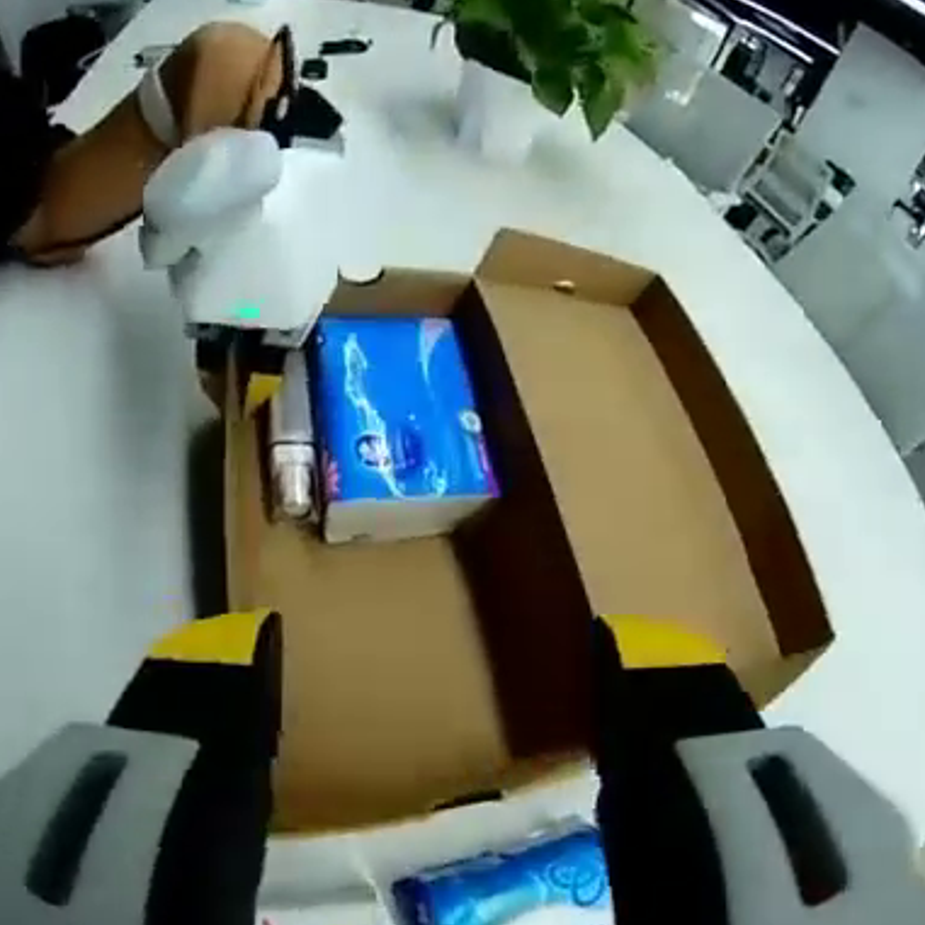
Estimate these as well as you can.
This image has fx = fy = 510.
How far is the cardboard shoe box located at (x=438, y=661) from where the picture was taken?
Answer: Roughly 0.263 m
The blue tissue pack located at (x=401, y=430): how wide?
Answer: Roughly 0.095 m
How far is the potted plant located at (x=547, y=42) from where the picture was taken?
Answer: Roughly 0.530 m
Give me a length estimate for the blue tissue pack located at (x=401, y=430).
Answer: Roughly 0.141 m
